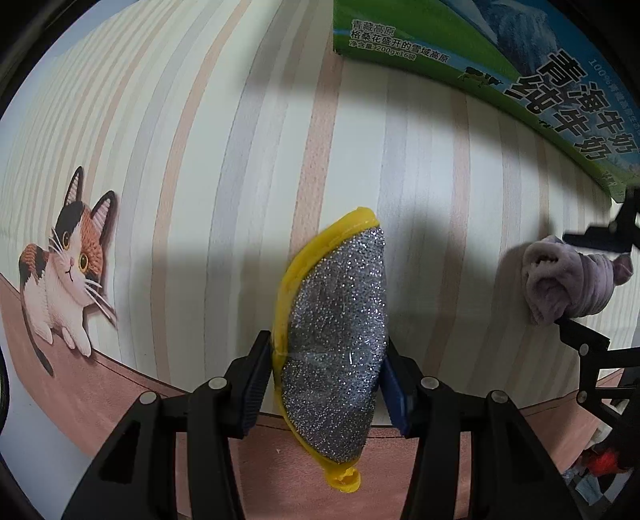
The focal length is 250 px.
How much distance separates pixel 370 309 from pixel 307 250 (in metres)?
0.033

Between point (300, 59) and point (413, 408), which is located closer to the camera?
point (413, 408)

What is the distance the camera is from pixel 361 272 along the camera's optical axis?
9.2 cm

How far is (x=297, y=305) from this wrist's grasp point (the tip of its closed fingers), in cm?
4.4

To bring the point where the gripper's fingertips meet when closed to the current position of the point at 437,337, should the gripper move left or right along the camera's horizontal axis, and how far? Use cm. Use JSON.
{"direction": "right", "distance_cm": 5.5}

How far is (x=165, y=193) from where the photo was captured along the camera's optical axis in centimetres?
9.6

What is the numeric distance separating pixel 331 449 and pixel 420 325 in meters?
0.069

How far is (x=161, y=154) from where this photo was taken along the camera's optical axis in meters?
0.094

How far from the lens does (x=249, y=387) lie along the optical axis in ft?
0.237

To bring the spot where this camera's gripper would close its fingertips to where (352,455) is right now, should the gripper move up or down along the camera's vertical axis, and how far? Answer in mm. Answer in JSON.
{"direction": "down", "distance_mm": 48}

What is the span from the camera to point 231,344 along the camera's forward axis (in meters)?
0.104

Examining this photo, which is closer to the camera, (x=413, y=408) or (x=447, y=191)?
(x=413, y=408)

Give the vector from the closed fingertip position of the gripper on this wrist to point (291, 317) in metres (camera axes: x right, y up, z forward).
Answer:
(-0.012, 0.016, -0.038)

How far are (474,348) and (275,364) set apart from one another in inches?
3.92

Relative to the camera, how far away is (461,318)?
0.343 ft

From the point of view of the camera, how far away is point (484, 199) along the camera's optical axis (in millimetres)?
99

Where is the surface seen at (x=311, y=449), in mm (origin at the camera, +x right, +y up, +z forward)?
(-5, -77, 84)

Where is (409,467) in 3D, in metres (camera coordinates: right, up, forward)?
(0.055, -0.126, 0.111)

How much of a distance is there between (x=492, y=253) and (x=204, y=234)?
0.451 ft

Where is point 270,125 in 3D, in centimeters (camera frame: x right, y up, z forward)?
(-2.4, 6.5, 9.5)

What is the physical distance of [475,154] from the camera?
0.315 feet

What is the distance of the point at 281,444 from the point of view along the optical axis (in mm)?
112

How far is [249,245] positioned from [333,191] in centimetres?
4.2

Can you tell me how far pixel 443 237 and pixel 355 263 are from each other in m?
0.045

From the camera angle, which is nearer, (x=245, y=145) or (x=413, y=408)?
(x=413, y=408)
